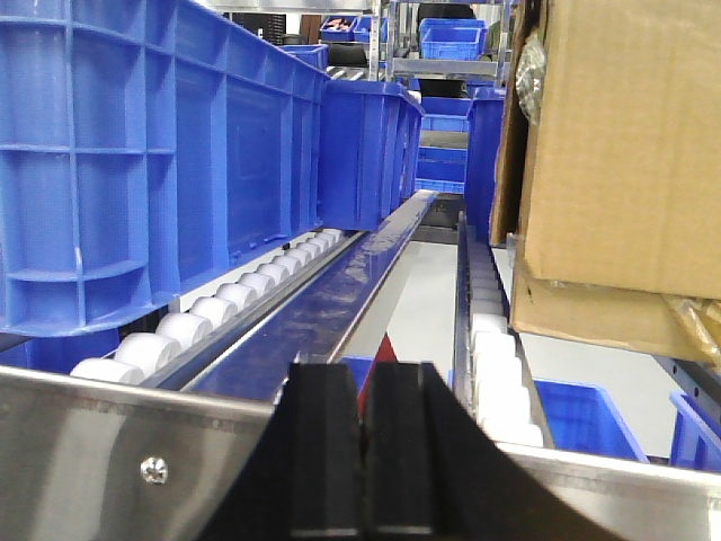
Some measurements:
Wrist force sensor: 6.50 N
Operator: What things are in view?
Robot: Blue bins, cardboard, white rollers, metal rails, dark gripper
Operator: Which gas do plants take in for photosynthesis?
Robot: Carbon dioxide
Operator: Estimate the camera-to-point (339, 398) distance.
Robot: 96 mm
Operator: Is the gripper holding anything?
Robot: Nothing that can be seen
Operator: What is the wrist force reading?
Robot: 6.50 N
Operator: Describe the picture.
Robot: A dark gripper faces a metal rack with white rollers, with blue plastic bins on the left and brown cardboard on the right.
